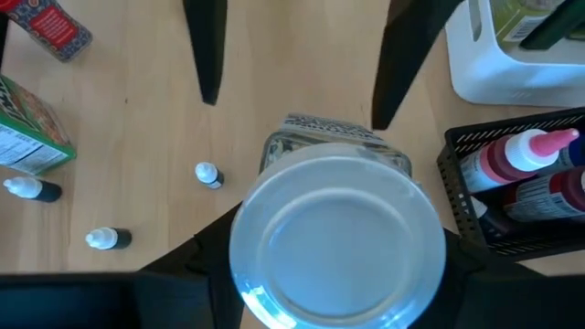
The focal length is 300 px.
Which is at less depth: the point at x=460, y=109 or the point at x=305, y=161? Weighing the point at x=460, y=109 against the point at x=305, y=161 for camera distance, the nearer is the point at x=305, y=161.
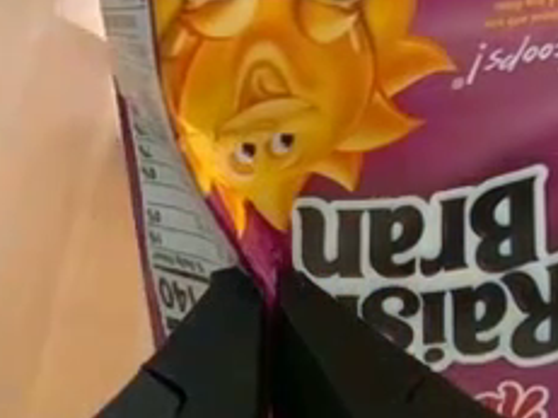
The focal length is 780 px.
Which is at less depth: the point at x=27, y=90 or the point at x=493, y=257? Weighing the point at x=27, y=90 against the point at x=493, y=257 for camera distance, the nearer is the point at x=493, y=257.
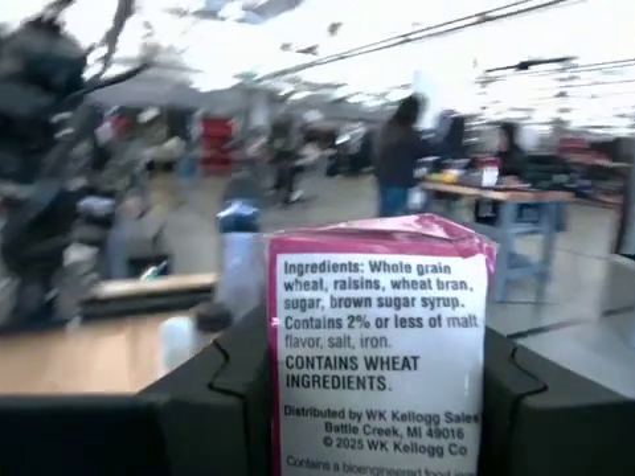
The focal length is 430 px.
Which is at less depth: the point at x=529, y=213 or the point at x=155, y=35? Weighing the point at x=529, y=213 against the point at x=155, y=35 for camera distance, the nearer is the point at x=529, y=213.
